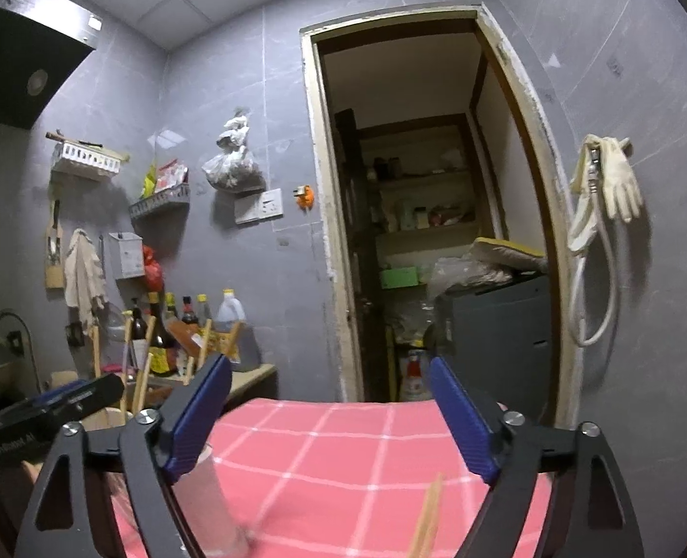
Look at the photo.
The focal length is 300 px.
[request] Tell me the distance from the camera to the surface at (x=457, y=231). Measure in cm. Format: JSON
[reply] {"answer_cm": 199.9}
[request] Please report the distance between the lens and the surface at (x=202, y=422). Measure in cm. Format: JSON
[reply] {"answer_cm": 8.3}
[request] which is deeper the surface at (x=180, y=403) or the surface at (x=445, y=208)
Format: JSON
[reply] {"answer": "surface at (x=445, y=208)"}
[request] Say the depth of the surface at (x=511, y=250). Measure in cm. Format: JSON
[reply] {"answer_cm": 108.9}
[request] Work out how far the surface at (x=369, y=453) is from the camera's viewpoint. Measure in cm. Format: JSON
[reply] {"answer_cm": 34.7}
[request] dist the surface at (x=457, y=231) to the surface at (x=511, y=250) (cm)? Format: JSON
[reply] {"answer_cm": 94.5}
